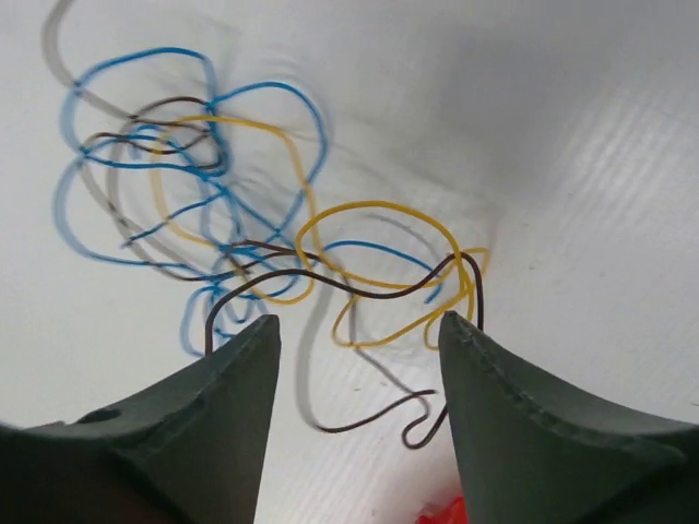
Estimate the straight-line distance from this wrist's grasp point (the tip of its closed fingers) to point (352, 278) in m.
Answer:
0.08

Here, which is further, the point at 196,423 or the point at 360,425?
the point at 360,425

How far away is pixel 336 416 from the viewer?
0.27 m

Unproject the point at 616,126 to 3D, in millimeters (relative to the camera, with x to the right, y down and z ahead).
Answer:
(93, -47, 160)

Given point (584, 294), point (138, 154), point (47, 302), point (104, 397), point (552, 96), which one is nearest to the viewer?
point (552, 96)

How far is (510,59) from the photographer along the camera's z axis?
162 millimetres

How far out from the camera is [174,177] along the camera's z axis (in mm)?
233

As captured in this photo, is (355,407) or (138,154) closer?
(138,154)

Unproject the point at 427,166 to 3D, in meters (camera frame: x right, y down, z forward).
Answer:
(0.031, -0.038, 0.189)

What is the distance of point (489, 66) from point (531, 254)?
0.07m

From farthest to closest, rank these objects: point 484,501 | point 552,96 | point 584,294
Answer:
1. point 584,294
2. point 552,96
3. point 484,501

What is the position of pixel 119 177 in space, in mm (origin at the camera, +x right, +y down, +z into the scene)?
(-118, -43, 245)

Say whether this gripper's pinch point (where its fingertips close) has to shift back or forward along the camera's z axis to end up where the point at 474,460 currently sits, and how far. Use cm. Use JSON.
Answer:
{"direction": "back", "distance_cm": 4.5}

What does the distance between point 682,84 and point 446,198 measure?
8.7 cm

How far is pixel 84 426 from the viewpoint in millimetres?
68

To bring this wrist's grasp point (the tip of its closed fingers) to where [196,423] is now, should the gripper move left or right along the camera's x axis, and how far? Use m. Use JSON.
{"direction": "left", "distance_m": 0.028}

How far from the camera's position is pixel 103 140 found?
0.24 m

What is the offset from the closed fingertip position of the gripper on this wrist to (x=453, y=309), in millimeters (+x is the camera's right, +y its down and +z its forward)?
(44, 2, 65)

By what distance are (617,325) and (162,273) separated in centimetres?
22.9

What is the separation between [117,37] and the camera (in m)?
0.21

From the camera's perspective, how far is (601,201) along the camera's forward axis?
0.566 ft

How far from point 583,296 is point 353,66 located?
0.13 m

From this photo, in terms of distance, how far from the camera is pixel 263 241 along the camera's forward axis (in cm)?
23.2

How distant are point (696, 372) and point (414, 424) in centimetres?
13.3

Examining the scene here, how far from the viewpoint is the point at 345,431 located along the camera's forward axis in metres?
0.27

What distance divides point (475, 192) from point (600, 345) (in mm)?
86
